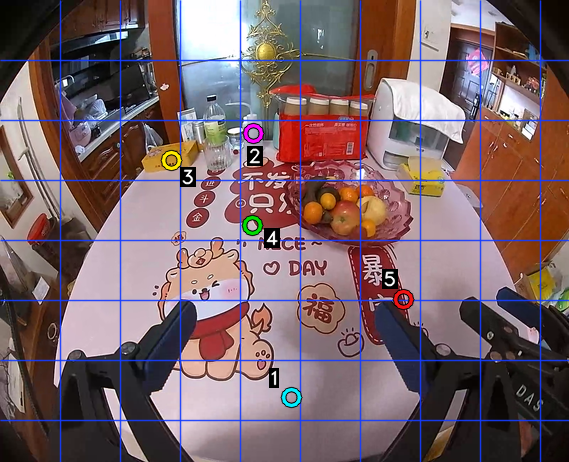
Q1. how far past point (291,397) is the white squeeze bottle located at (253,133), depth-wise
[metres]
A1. 0.356 metres

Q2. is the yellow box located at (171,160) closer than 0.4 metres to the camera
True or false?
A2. false

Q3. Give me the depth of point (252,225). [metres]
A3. 0.455 metres

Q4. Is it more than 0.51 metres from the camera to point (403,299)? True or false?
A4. false

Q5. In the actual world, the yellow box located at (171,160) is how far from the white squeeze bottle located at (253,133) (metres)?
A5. 0.272 metres

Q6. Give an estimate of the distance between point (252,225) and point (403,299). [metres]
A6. 0.335 metres

